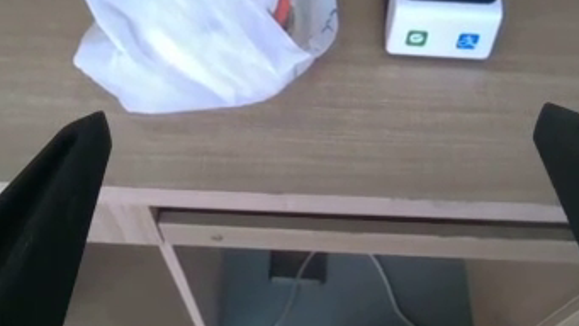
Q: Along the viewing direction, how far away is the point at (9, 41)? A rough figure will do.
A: 53 cm.
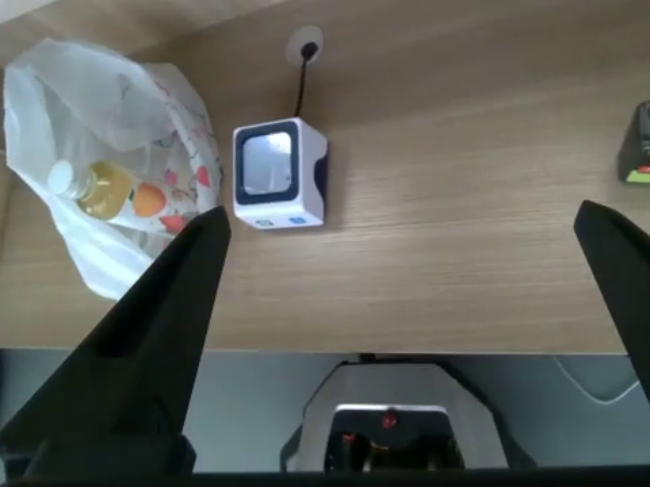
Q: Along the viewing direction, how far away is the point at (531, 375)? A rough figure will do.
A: 107 cm.
